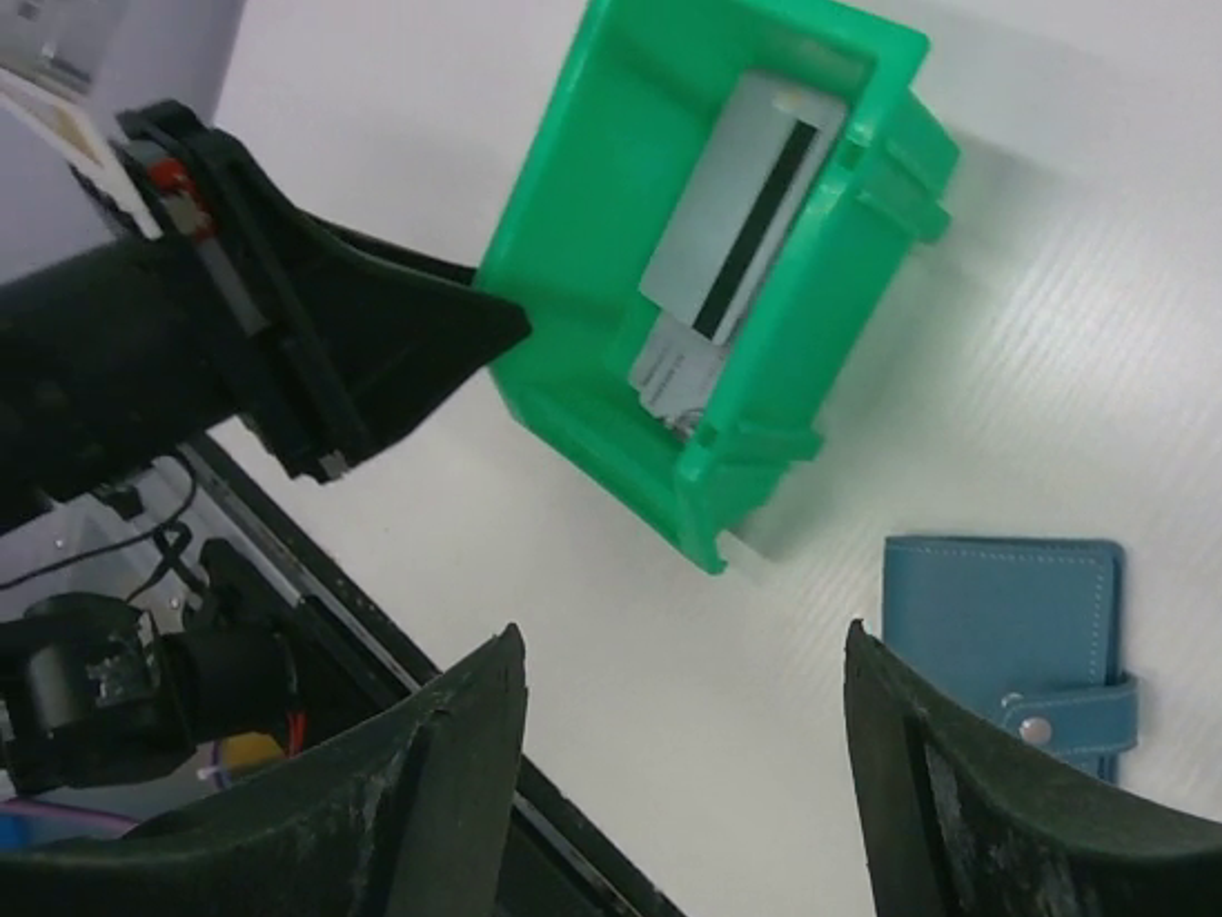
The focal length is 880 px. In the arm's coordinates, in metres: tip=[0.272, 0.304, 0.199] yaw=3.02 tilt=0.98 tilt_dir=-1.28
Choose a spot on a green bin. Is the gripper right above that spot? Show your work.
Green bin: at (651, 74)
Going straight down, the gripper lands at: (960, 591)
Error right in the image: about -0.096 m
Error up in the image: about 0.183 m
Image right, in the arm's axes = (cos(yaw), sin(yaw)) = (cos(3.02), sin(3.02)) = (-0.993, 0.121)
Image up, in the arm's axes = (-sin(yaw), cos(yaw)) = (-0.121, -0.993)
Move = error right * image right + error up * image up = -0.096 * (-0.993, 0.121) + 0.183 * (-0.121, -0.993) = (0.073, -0.193) m
Goal = tip + move = (0.272, 0.304) + (0.073, -0.193) = (0.345, 0.111) m
Length of the move = sqrt(0.073^2 + (-0.193)^2) = 0.206 m
Lined up (within 0.02 m)? 0.206 >= 0.02, so no
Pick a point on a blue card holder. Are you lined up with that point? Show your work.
Blue card holder: at (1007, 622)
Going straight down, the gripper lands at: (960, 591)
Error right in the image: about 0.015 m
Error up in the image: about -0.009 m
Image right, in the arm's axes = (cos(yaw), sin(yaw)) = (cos(3.02), sin(3.02)) = (-0.993, 0.121)
Image up, in the arm's axes = (-sin(yaw), cos(yaw)) = (-0.121, -0.993)
Move = error right * image right + error up * image up = 0.015 * (-0.993, 0.121) + (-0.009) * (-0.121, -0.993) = (-0.014, 0.011) m
Goal = tip + move = (0.272, 0.304) + (-0.014, 0.011) = (0.258, 0.315) m
Length of the move = sqrt((-0.014)^2 + 0.011^2) = 0.018 m
Lined up (within 0.02 m)? 0.018 < 0.02, so yes
